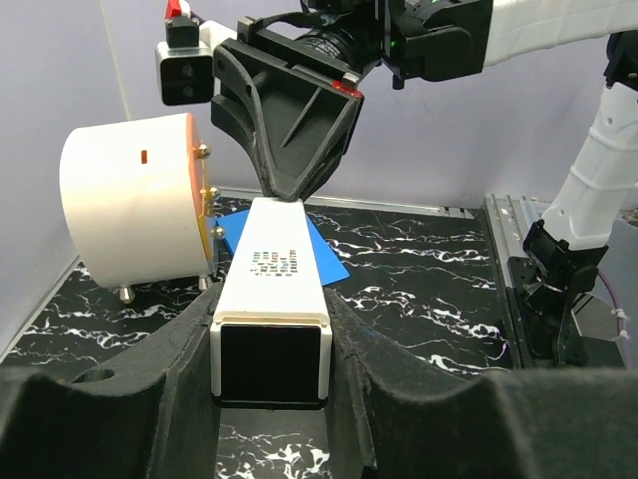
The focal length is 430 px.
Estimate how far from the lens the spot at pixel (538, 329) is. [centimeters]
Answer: 62.1 centimeters
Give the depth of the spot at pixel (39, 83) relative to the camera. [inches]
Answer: 25.1 inches
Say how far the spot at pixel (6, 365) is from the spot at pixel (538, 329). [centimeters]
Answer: 74.7 centimeters
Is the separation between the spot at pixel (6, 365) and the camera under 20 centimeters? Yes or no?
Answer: No
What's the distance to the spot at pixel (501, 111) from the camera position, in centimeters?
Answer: 78.5 centimeters
